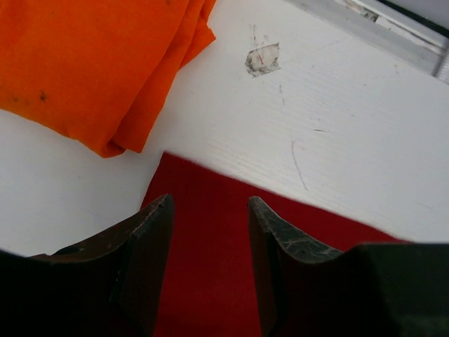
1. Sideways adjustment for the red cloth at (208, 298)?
Left by 0.1 in.
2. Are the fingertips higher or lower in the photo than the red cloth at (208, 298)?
Higher.
